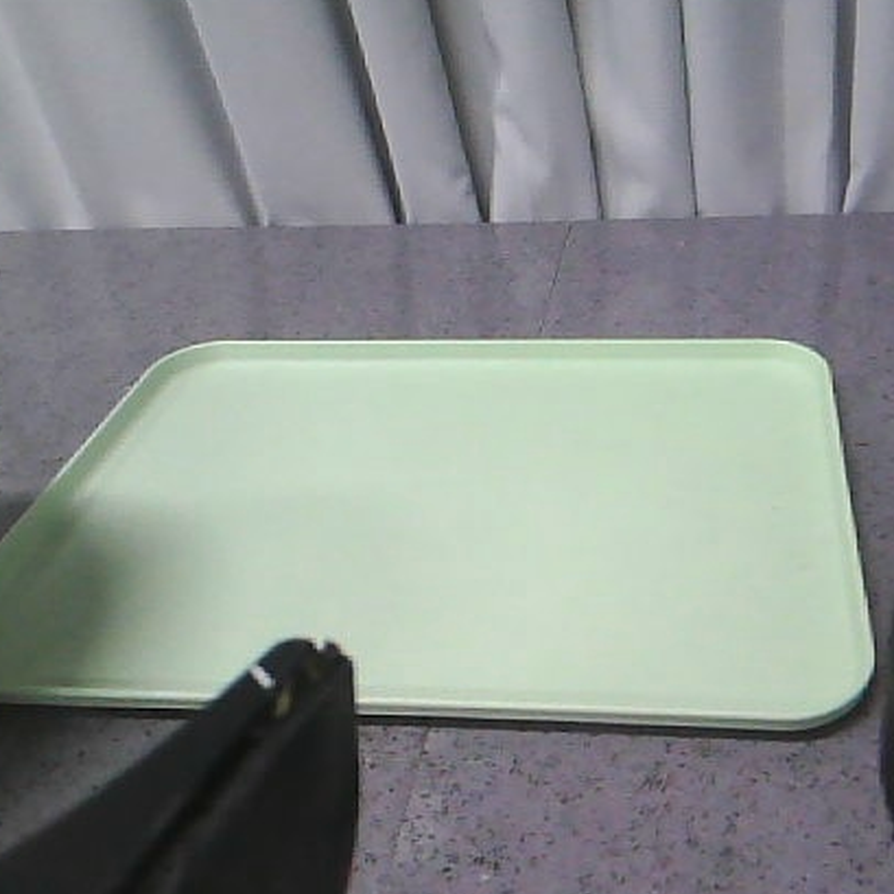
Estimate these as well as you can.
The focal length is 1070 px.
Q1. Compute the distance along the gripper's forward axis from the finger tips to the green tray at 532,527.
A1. 0.334 m

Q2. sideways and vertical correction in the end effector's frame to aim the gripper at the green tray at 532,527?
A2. left 0.031 m, down 0.146 m

